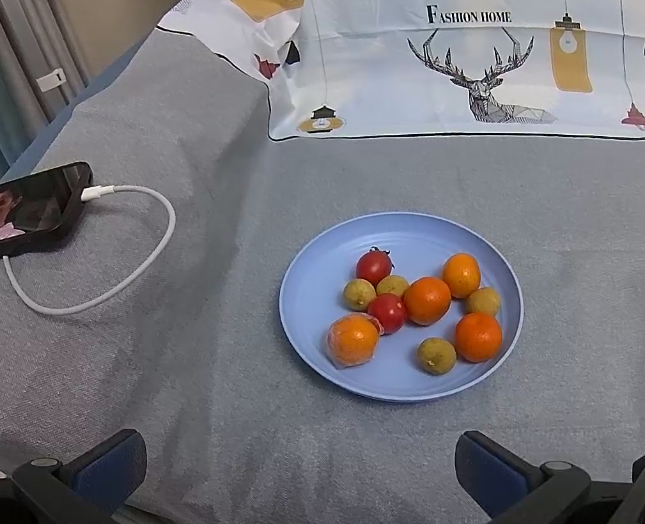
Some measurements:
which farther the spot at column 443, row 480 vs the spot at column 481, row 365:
the spot at column 481, row 365
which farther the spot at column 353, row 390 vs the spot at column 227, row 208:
the spot at column 227, row 208
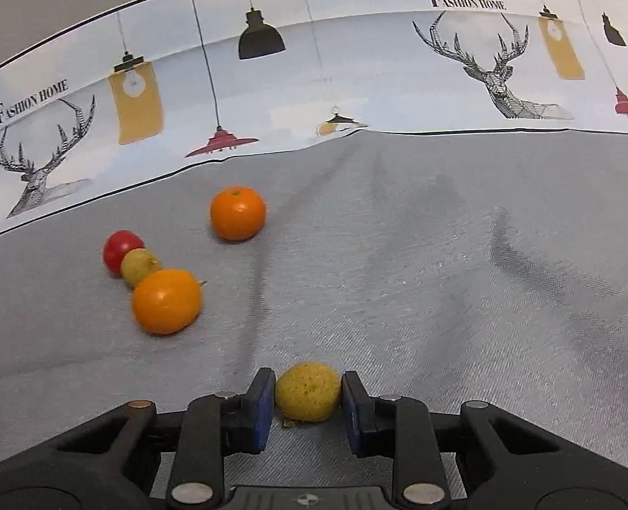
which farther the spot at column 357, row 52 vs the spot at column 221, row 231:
the spot at column 357, row 52
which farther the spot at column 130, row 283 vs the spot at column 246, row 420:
the spot at column 130, row 283
